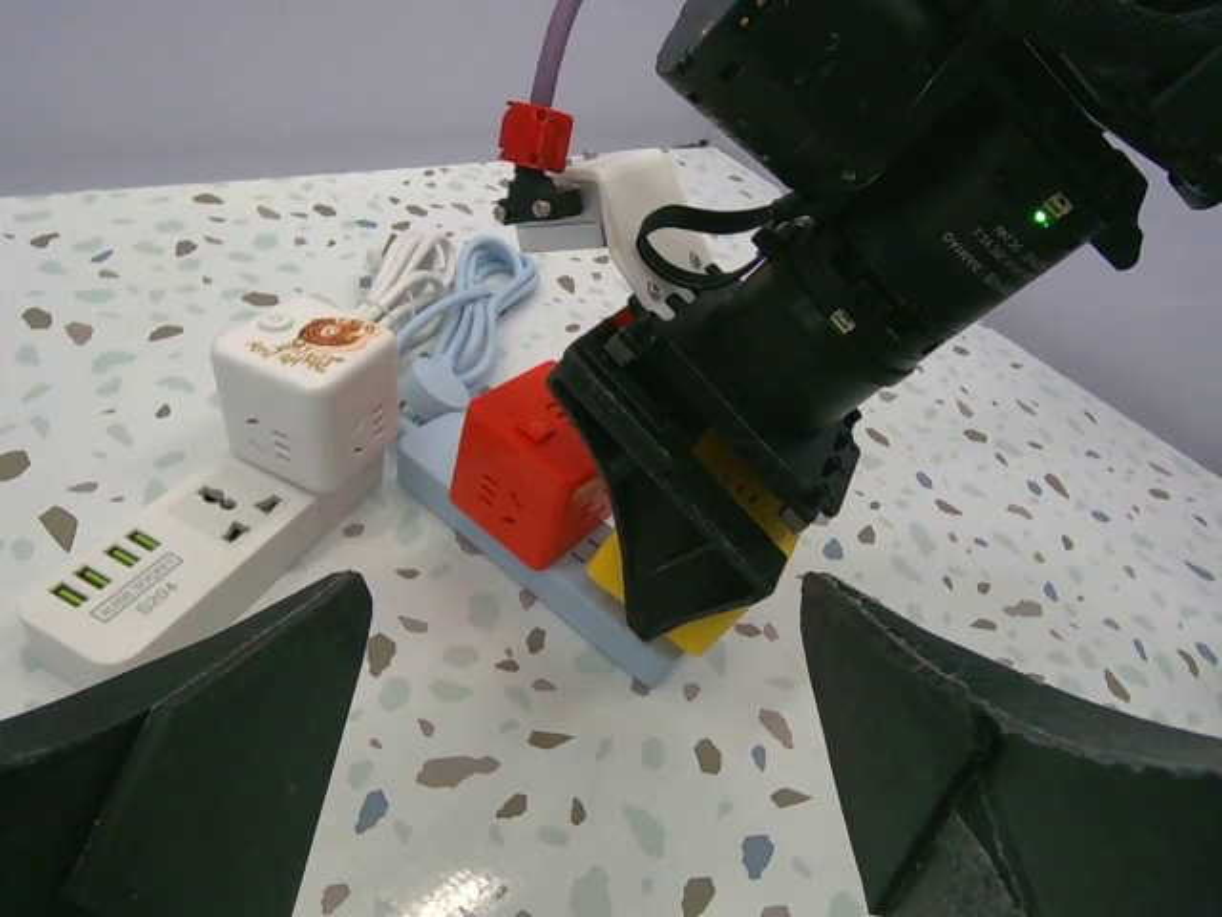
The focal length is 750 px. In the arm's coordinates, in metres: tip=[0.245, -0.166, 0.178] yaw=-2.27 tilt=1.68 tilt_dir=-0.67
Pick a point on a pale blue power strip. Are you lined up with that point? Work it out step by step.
Pale blue power strip: at (562, 587)
Where the gripper would land if it went straight down: (476, 890)
Gap right in the image ≈ 0.020 m
Gap up in the image ≈ 0.121 m
Image right, in the arm's axes = (cos(yaw), sin(yaw)) = (cos(-2.27), sin(-2.27)) = (-0.644, -0.765)
Image up, in the arm's axes = (-sin(yaw), cos(yaw)) = (0.765, -0.644)
Move = gap right × image right + gap up × image up = 0.020 × (-0.644, -0.765) + 0.121 × (0.765, -0.644) = (0.080, -0.093) m
New position = tip + move = (0.245, -0.166) + (0.080, -0.093) = (0.325, -0.259) m
Distance to move = √(0.080² + (-0.093)²) = 0.123 m
Lined up (within 0.02 m)? 0.123 ≥ 0.02, so no
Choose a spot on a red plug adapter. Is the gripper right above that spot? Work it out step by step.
Red plug adapter: at (527, 486)
Where the gripper would land if it went straight down: (476, 890)
Gap right in the image ≈ -0.006 m, after correcting for the viewing angle (in raw pixels, the point is right of the landing spot)
Gap up in the image ≈ 0.130 m
Image right, in the arm's axes = (cos(yaw), sin(yaw)) = (cos(-2.27), sin(-2.27)) = (-0.644, -0.765)
Image up, in the arm's axes = (-sin(yaw), cos(yaw)) = (0.765, -0.644)
Move = gap right × image right + gap up × image up = -0.006 × (-0.644, -0.765) + 0.130 × (0.765, -0.644) = (0.103, -0.079) m
New position = tip + move = (0.245, -0.166) + (0.103, -0.079) = (0.348, -0.245) m
Distance to move = √(0.103² + (-0.079)²) = 0.130 m
Lined up (within 0.02 m)? 0.130 ≥ 0.02, so no
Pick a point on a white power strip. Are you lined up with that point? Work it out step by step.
White power strip: at (184, 568)
Where the gripper would land if it went straight down: (476, 890)
Gap right in the image ≈ -0.129 m
Gap up in the image ≈ 0.093 m
Image right, in the arm's axes = (cos(yaw), sin(yaw)) = (cos(-2.27), sin(-2.27)) = (-0.644, -0.765)
Image up, in the arm's axes = (-sin(yaw), cos(yaw)) = (0.765, -0.644)
Move = gap right × image right + gap up × image up = -0.129 × (-0.644, -0.765) + 0.093 × (0.765, -0.644) = (0.154, 0.039) m
New position = tip + move = (0.245, -0.166) + (0.154, 0.039) = (0.399, -0.127) m
Distance to move = √(0.154² + 0.039²) = 0.159 m
Lined up (within 0.02 m)? 0.159 ≥ 0.02, so no
